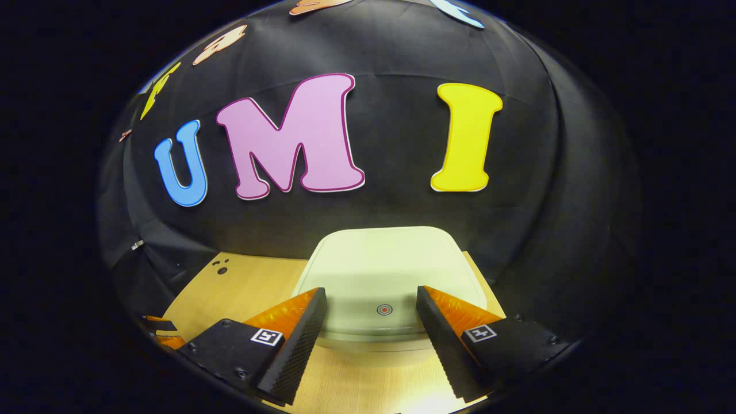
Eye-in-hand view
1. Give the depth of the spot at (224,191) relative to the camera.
It's 0.42 meters away.
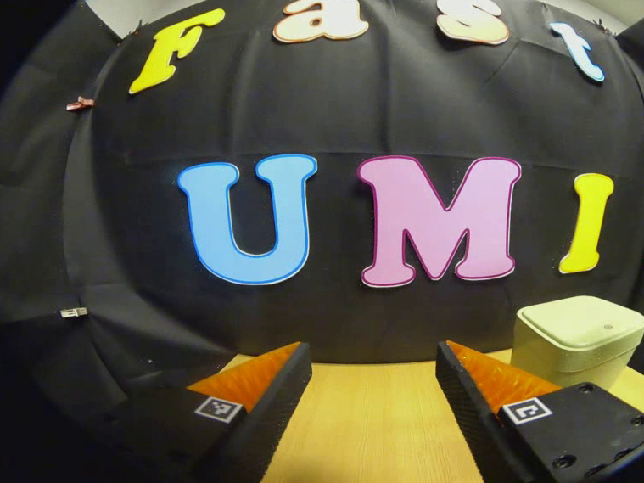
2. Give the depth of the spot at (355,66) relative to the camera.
It's 0.49 meters away.
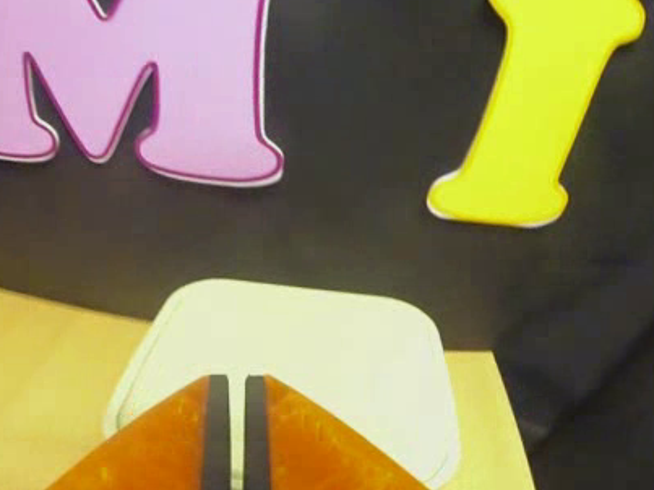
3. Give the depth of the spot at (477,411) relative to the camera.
It's 0.65 meters away.
